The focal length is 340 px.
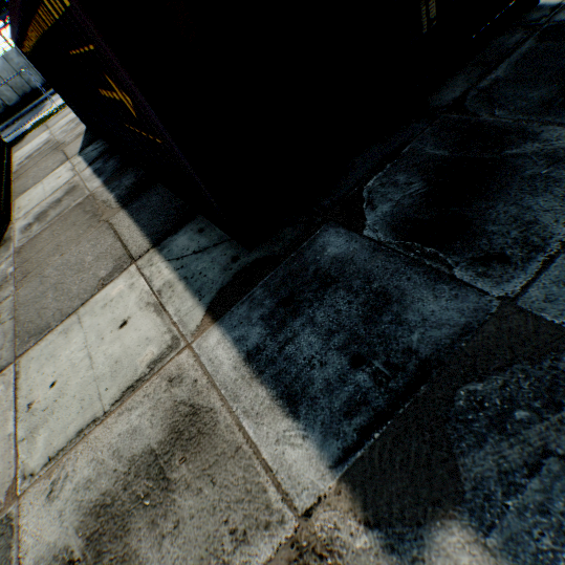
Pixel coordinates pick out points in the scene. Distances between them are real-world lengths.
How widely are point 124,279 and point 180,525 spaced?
3.28 m

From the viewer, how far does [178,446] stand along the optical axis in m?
2.72

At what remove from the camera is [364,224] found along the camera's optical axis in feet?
11.3

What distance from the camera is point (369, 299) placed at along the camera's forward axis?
2.87 m

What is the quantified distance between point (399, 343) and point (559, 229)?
1485mm

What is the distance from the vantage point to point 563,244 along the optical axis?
2505 mm

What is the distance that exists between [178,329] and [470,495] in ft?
9.28

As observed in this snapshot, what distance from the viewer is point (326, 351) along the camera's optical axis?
8.93ft

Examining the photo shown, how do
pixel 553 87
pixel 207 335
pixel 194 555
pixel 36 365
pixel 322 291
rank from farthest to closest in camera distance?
pixel 36 365 → pixel 553 87 → pixel 207 335 → pixel 322 291 → pixel 194 555

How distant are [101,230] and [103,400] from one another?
3.73 metres

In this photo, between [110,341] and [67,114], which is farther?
[67,114]

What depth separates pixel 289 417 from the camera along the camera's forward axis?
2.50 meters

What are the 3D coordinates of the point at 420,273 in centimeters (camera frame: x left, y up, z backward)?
(-115, 8, -283)

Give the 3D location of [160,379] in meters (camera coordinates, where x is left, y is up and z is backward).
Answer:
(1.19, -0.95, -3.23)

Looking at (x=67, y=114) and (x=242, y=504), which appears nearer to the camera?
(x=242, y=504)

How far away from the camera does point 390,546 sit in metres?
1.84

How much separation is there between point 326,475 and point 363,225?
228 centimetres

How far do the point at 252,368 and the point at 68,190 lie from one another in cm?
813

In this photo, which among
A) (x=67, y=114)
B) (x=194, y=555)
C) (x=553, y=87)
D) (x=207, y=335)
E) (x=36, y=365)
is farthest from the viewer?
(x=67, y=114)

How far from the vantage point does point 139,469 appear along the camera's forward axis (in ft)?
8.94

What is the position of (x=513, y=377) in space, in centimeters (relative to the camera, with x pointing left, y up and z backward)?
(-142, -59, -211)

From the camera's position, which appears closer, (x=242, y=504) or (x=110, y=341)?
(x=242, y=504)

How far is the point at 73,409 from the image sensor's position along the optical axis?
346 cm
